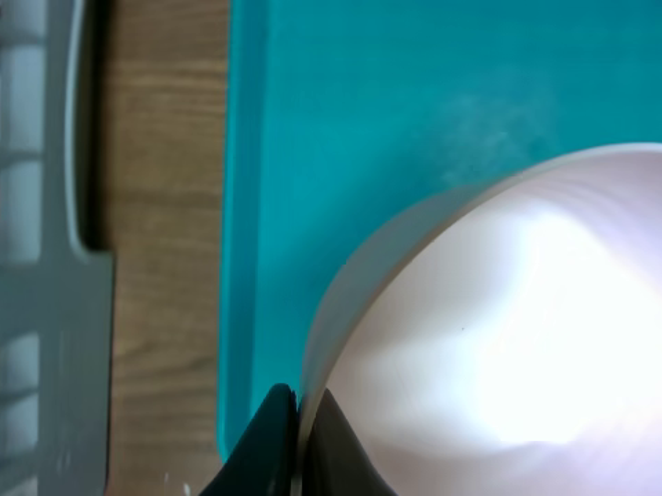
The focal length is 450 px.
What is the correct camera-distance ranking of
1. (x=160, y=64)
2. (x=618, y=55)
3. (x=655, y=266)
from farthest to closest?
(x=160, y=64) > (x=618, y=55) > (x=655, y=266)

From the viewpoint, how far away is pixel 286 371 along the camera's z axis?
25.0cm

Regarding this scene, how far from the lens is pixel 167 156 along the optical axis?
25.1 centimetres

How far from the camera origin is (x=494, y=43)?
22.1 cm

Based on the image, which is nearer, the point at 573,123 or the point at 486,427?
the point at 486,427

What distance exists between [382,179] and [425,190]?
0.022 metres

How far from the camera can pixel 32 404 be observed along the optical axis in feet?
0.692

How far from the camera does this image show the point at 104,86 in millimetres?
252

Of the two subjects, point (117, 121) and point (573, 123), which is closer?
point (573, 123)

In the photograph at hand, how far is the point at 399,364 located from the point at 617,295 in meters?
0.060

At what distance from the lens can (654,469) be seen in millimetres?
124

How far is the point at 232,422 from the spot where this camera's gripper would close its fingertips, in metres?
0.173

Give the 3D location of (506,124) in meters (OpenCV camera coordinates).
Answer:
(0.085, -0.060, 0.223)

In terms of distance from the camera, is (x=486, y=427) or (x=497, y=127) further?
(x=497, y=127)

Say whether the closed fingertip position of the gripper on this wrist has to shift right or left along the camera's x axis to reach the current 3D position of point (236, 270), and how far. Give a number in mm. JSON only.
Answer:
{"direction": "left", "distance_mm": 45}

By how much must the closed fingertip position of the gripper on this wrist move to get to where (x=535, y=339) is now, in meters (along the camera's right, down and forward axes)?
(0.064, -0.009, 0.034)

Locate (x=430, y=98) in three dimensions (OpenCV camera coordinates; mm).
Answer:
(49, -75, 227)

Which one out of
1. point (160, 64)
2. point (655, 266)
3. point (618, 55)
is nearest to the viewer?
point (655, 266)

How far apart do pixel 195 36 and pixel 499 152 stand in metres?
0.174

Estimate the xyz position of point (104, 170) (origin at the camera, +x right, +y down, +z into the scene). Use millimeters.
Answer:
(-136, -47, 257)

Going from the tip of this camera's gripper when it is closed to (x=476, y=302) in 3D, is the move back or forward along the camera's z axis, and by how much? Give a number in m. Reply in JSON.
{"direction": "forward", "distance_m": 0.031}

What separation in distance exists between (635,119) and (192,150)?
0.727 ft

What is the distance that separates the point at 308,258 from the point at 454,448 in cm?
13.1

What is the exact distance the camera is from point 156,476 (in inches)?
10.61

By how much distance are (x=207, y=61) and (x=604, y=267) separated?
21.5 cm

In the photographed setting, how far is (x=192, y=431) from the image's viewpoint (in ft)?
0.865

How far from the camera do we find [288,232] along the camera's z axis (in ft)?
0.796
